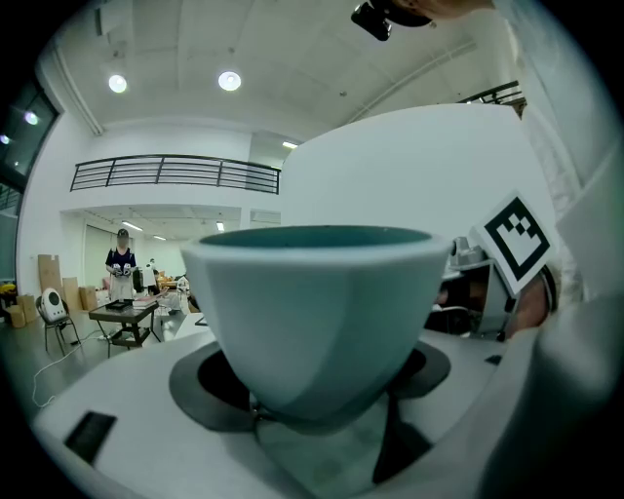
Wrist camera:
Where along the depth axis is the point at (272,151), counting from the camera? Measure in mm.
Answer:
4770 millimeters.
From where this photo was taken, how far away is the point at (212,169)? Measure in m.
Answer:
2.955 meters.
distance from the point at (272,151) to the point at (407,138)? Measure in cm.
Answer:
518.5 centimeters.
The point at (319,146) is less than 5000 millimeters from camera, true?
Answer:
Yes.
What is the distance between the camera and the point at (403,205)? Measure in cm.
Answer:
111.6 centimeters.
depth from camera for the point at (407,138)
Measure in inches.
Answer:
39.5 inches.
